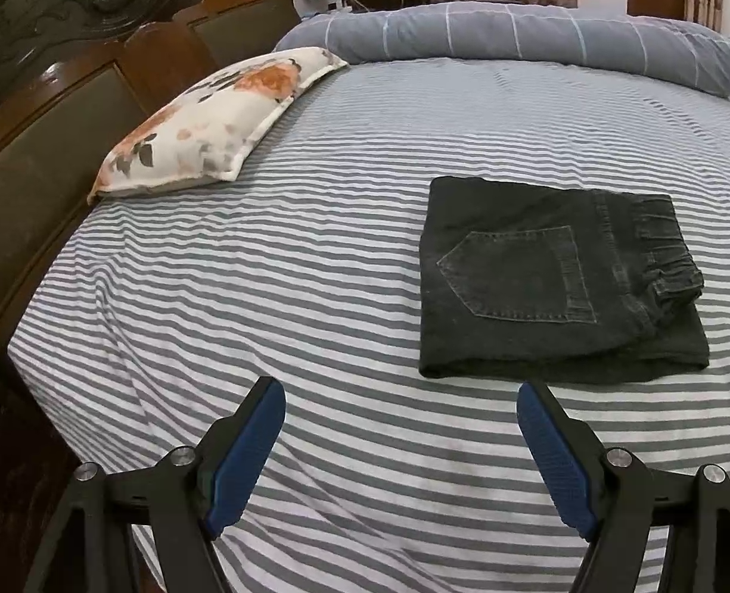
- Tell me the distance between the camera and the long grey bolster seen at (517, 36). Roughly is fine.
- 0.75 metres
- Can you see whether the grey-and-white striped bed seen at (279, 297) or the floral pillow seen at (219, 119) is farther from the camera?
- the floral pillow
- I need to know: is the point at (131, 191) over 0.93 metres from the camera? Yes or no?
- no
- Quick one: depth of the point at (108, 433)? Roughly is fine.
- 0.30 metres
